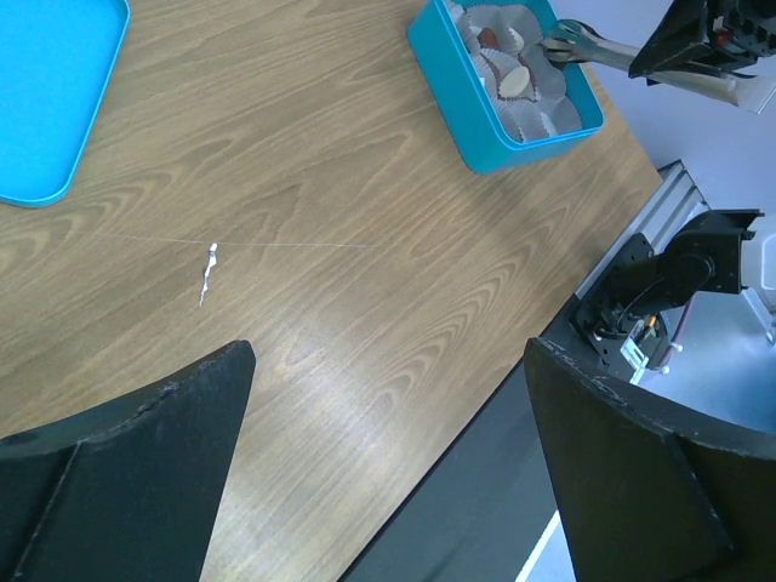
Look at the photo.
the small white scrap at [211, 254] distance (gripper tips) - 23.4 centimetres
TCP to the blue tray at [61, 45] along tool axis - 26.0 centimetres
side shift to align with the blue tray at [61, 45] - 22.7 centimetres left
